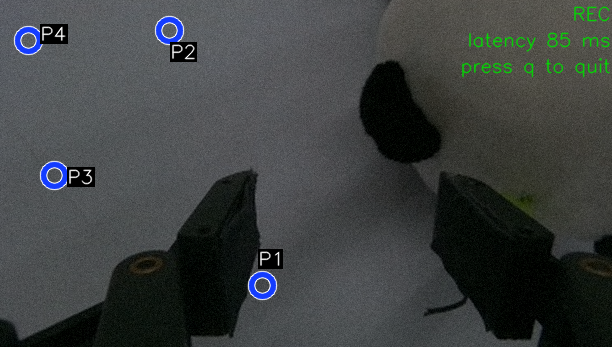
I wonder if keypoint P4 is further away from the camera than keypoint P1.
Yes.
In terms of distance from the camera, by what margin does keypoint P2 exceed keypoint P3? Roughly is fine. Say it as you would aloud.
Five centimetres.
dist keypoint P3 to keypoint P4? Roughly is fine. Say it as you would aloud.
Eight centimetres.
